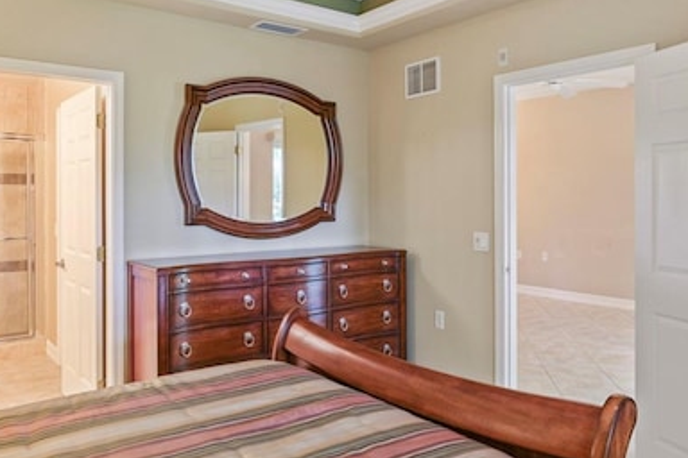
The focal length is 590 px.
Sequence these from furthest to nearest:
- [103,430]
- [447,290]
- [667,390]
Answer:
[447,290] > [667,390] > [103,430]

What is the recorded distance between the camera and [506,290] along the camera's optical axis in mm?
3590

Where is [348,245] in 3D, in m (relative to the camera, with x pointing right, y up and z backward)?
(0.04, -0.13, -4.51)

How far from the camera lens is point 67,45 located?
3.37 meters

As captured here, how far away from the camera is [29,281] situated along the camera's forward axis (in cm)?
608

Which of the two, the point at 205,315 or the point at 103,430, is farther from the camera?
the point at 205,315

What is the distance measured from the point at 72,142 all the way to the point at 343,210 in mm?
1929

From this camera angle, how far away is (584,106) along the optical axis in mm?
7047

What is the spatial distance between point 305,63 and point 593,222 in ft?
14.7

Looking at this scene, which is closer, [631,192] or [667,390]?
[667,390]

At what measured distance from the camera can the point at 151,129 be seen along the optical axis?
12.1 ft

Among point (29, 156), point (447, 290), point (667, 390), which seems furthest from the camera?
point (29, 156)

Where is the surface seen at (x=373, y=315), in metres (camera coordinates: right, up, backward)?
(0.21, -0.59, -4.02)

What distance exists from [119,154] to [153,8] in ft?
2.99

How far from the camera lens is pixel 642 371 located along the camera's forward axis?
2.75m

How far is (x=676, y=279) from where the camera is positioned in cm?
256

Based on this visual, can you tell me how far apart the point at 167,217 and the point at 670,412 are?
2.97 meters

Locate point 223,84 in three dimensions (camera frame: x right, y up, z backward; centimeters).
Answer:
(-79, 95, -389)

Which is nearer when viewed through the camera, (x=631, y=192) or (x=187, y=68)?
(x=187, y=68)

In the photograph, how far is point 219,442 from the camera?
5.10 feet

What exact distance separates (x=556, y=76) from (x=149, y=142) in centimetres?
246

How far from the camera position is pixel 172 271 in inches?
128

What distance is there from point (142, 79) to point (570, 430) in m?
3.17
